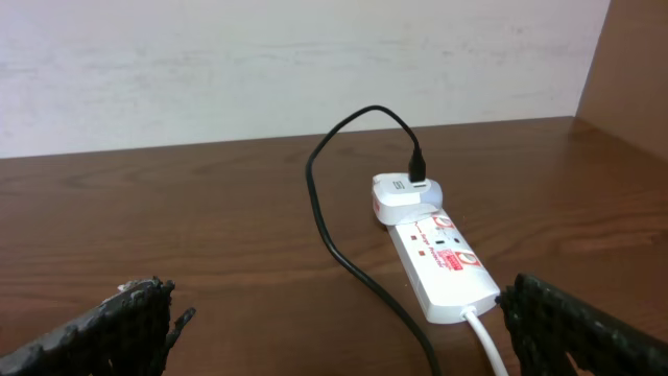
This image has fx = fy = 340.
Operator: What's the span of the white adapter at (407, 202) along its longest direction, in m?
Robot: 0.072 m
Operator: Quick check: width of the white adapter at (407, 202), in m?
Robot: 0.051 m
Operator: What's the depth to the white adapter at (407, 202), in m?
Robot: 0.343 m
